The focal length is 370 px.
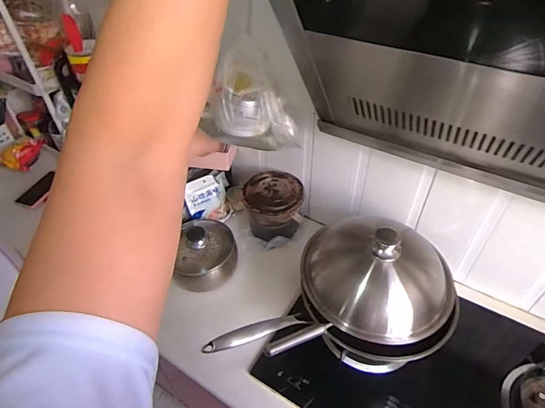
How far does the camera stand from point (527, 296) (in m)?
0.830

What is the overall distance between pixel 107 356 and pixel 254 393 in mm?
661

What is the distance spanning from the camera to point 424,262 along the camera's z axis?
71.6 cm

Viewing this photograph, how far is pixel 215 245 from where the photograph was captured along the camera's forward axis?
3.112 feet

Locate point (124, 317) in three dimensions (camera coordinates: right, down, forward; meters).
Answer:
(-0.083, 0.063, 0.205)

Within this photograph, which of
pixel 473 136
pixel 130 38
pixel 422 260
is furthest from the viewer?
pixel 473 136

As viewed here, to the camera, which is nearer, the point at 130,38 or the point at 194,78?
the point at 130,38

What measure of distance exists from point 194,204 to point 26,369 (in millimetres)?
817

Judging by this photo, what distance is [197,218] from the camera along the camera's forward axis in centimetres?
100.0

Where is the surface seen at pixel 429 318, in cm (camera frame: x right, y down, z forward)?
(29.9, 21.8, 70.3)

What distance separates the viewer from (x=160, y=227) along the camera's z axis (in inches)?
9.09

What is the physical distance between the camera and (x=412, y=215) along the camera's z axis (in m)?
0.877

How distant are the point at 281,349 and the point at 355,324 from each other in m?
0.236

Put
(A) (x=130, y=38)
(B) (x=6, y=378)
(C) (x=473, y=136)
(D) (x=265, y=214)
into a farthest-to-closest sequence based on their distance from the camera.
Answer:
1. (D) (x=265, y=214)
2. (C) (x=473, y=136)
3. (A) (x=130, y=38)
4. (B) (x=6, y=378)

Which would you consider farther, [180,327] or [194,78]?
[180,327]

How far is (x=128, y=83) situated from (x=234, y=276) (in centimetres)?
77.9

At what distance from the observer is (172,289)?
85.8 centimetres

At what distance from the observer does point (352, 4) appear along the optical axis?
0.964m

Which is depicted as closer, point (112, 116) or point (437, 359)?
point (112, 116)

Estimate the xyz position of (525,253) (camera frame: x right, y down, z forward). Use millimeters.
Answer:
(530, 104, 771)

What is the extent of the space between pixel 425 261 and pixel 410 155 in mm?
256

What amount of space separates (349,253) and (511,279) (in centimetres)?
38.4

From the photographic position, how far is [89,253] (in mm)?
203
